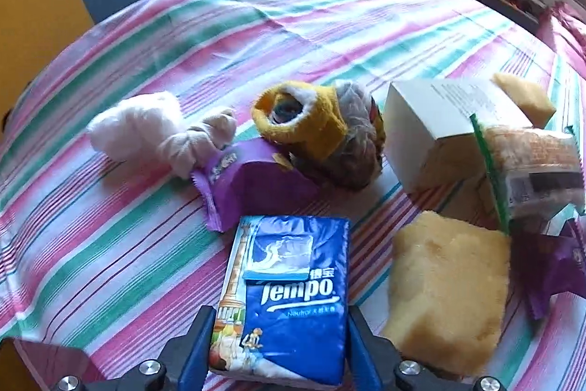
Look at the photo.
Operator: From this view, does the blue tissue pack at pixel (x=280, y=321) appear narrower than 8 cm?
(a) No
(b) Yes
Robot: b
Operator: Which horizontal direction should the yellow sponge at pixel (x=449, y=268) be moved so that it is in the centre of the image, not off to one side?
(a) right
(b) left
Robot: b
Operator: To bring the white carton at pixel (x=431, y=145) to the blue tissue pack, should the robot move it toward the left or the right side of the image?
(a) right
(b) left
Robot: b
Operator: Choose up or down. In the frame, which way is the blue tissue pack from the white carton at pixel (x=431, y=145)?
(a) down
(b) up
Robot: a
